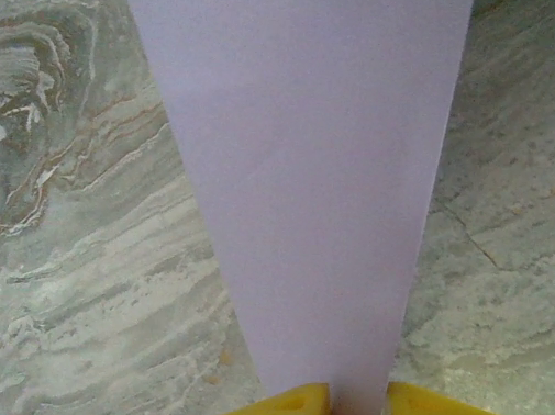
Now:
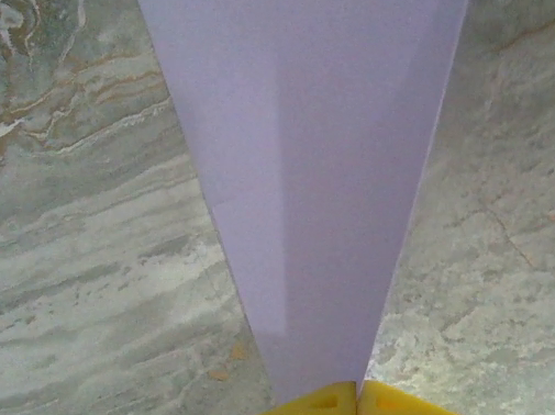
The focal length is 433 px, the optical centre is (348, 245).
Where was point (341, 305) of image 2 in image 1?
[309, 313]
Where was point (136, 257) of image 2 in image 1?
[143, 275]
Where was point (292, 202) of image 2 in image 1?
[261, 217]
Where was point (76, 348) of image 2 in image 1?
[105, 355]
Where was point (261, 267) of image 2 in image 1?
[238, 280]
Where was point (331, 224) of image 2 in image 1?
[295, 235]
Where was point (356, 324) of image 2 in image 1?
[324, 331]
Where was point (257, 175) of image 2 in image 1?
[230, 194]
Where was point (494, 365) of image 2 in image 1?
[460, 371]
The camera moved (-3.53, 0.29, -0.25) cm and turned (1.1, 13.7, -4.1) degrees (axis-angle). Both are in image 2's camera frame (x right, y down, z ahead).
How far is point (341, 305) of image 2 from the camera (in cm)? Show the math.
Match in image 1: (309, 313)
Lens distortion: small
With the camera's turn undone = (309, 313) rotated by (-1.1, -13.7, 4.1) degrees = (194, 318)
Disparity in x = 194 - 341 = -147 px
Pixels from centre = 194 - 348 = -154 px
Depth = (focal length * move right - pixels from centre * move ahead) / disparity = (433 * (-3.53) - (-154) * (-0.25)) / (-147) = (-1528.49 - 38.5) / (-147) = -1566.99 / (-147) = 10.7 cm
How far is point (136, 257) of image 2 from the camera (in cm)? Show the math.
Match in image 1: (143, 275)
Lens distortion: small
With the camera's turn undone = (143, 275) rotated by (-1.1, -13.7, 4.1) degrees = (-6, 268)
Disparity in x = -6 - 136 = -142 px
Pixels from centre = -6 - 348 = -354 px
Depth = (focal length * move right - pixels from centre * move ahead) / disparity = (433 * (-3.53) - (-354) * (-0.25)) / (-142) = (-1528.49 - 88.5) / (-142) = -1616.99 / (-142) = 11.4 cm
